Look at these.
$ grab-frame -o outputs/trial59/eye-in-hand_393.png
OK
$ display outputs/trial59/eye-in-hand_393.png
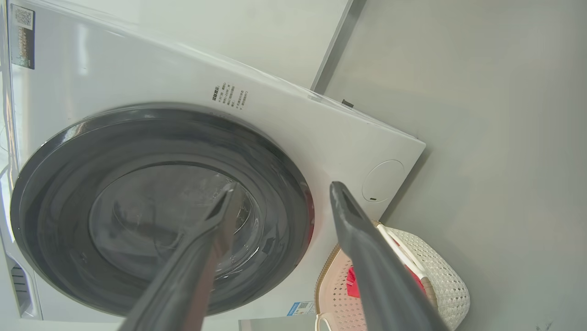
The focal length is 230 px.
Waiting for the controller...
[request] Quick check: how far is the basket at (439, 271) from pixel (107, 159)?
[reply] 55.6 cm
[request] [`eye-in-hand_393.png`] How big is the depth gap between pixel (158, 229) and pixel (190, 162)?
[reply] 8.1 cm
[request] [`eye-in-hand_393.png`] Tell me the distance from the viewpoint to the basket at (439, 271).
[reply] 38.4 cm
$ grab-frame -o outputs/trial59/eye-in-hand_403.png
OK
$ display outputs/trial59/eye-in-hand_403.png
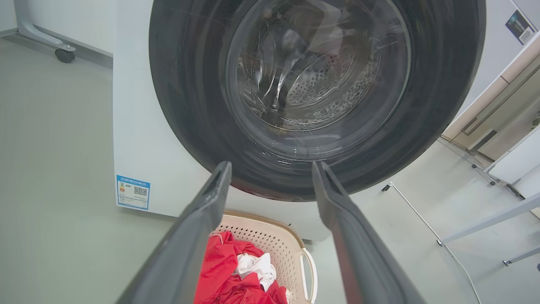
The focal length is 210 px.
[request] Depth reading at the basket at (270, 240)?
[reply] 51.5 cm
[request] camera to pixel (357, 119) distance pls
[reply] 41.4 cm
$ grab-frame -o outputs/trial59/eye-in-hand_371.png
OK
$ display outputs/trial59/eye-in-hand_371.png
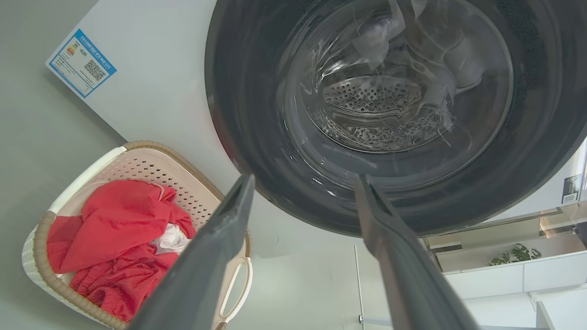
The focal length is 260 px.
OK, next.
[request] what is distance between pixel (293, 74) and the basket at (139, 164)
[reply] 28.4 cm
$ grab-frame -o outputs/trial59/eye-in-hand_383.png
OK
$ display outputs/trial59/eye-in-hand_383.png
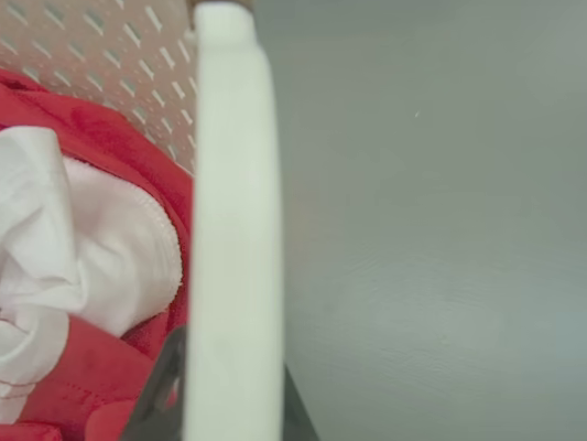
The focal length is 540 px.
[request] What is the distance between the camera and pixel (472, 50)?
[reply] 38.7 cm
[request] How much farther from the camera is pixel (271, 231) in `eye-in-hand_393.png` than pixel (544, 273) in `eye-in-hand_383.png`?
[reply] 12.1 cm
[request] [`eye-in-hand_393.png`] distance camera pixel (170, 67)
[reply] 30.5 cm
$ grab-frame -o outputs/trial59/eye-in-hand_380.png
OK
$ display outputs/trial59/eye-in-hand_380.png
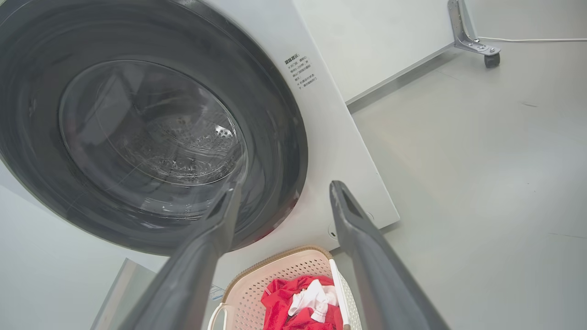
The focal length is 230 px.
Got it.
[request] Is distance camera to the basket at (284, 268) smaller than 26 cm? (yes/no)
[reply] no
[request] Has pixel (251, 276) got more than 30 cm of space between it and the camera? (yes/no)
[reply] yes
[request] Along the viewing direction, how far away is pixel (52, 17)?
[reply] 23.6 cm
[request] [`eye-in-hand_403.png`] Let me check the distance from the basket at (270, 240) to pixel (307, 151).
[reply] 25.4 cm
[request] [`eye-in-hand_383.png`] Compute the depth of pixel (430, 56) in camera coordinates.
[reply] 37.6 cm
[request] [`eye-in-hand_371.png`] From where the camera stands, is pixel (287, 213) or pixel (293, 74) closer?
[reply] pixel (293, 74)
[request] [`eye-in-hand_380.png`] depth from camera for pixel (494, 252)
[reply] 43.2 cm
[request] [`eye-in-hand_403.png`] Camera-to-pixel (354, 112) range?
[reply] 41.0 cm
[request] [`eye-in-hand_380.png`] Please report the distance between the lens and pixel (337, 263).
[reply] 59.2 cm
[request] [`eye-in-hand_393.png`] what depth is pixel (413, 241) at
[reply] 45.7 cm
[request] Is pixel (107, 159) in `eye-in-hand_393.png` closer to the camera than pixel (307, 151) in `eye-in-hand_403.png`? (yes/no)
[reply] yes
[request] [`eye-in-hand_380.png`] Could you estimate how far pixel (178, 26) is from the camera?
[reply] 26.7 cm
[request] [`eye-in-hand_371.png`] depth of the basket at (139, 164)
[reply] 41.4 cm
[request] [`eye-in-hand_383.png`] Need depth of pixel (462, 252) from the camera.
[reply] 35.0 cm
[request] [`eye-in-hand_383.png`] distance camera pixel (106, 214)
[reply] 16.3 cm
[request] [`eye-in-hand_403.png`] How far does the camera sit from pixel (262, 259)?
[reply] 48.6 cm
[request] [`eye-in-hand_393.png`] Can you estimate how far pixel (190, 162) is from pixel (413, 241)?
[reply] 44.9 cm
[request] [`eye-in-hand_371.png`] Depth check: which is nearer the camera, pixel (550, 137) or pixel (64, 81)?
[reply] pixel (550, 137)
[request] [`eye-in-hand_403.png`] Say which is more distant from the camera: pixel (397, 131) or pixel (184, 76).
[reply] pixel (397, 131)
